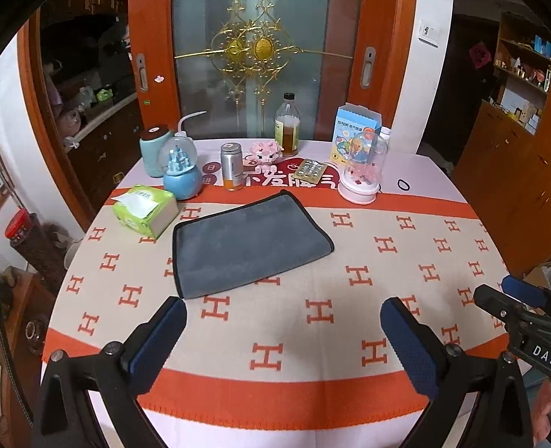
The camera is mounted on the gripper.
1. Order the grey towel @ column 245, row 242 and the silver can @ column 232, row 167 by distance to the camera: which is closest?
the grey towel
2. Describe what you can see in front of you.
I see a table covered with a patterned cloth, with a dark grey mat lying on it and bottles, cups, a can, a carton and a green packet grouped toward the far side. Behind it is a wooden-framed glass panel with a gold ornamental design. Black gripper parts show at the bottom and right edges of the view.
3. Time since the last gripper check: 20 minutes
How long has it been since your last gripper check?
20 minutes.
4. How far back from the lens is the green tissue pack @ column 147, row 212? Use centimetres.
approximately 42.5 cm
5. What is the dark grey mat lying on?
A table covered with a patterned cloth.
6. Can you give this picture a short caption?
A covered table with a dark grey mat and assorted household items along its far side, seen between black gripper parts.
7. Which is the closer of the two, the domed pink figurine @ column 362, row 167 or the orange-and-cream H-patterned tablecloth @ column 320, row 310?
the orange-and-cream H-patterned tablecloth
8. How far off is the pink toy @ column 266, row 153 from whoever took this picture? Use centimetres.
approximately 60.0 cm
